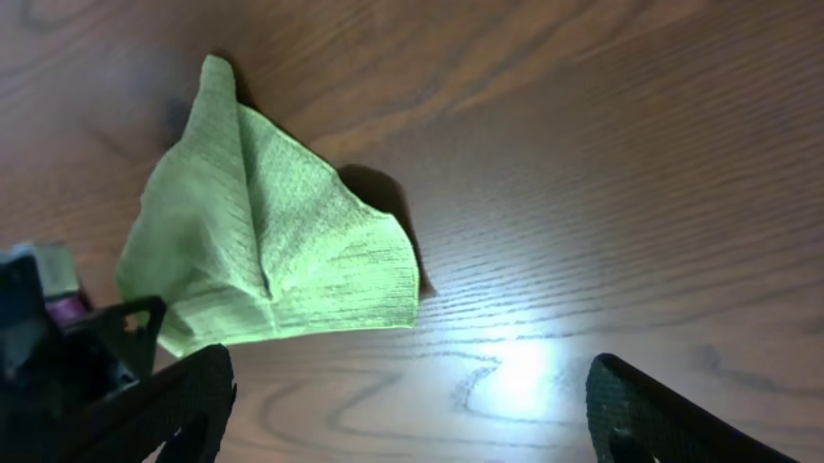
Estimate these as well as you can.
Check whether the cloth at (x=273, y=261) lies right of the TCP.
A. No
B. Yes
A. No
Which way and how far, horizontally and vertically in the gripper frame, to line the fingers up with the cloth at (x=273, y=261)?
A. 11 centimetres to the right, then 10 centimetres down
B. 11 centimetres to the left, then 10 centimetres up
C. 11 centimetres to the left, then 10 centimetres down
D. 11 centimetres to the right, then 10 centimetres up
C. 11 centimetres to the left, then 10 centimetres down
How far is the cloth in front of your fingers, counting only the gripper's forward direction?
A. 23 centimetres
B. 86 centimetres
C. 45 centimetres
A. 23 centimetres
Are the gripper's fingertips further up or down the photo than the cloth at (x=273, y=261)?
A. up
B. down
B. down
